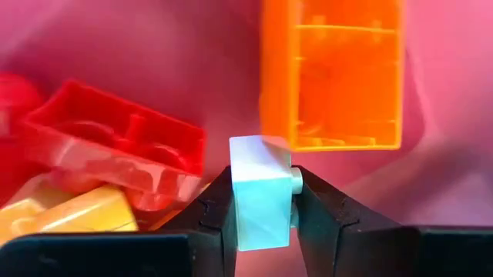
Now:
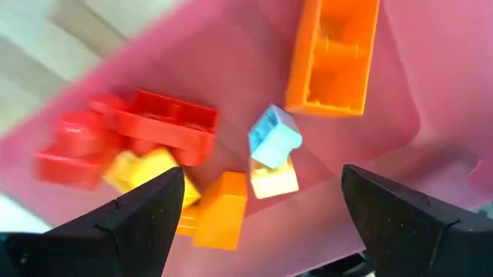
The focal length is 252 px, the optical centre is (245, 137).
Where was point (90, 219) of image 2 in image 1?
on the gripper
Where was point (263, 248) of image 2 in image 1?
out of view
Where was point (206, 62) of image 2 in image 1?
[106, 58]
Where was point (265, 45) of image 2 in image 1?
[201, 25]
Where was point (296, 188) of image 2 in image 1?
hidden
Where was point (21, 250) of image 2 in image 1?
on the gripper
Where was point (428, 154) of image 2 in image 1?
[433, 162]
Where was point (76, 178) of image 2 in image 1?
out of view
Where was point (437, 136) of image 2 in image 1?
[446, 140]
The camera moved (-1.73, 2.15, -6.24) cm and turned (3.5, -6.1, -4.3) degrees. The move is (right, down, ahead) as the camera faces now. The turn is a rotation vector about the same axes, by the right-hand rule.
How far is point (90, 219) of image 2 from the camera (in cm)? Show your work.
Same point in image 1: it moves with the camera, so can't triangulate
Depth ≈ 6.2 cm
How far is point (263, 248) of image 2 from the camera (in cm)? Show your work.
Same point in image 1: out of view, so can't triangulate
Depth ≈ 22.3 cm
